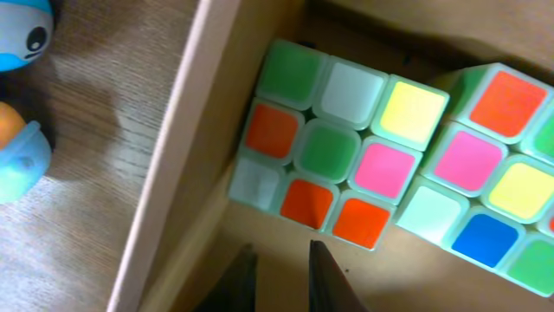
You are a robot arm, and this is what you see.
**I need to point straight at the blue ball. How much left/right, how much up/down in m?**
0.115 m to the left, 0.077 m up.

**Is the target, the eye, left or right of where the fingers are?**
Left.

**Give the straight-line distance between the cube @ (412, 103) and the tool tip. (in m)**
0.066 m.

**image from the wrist: is it up or down to get on the eye**
Up.

**How far forward along the approach axis does the blue ball sit relative to the gripper's fingertips in m?**
0.071 m.

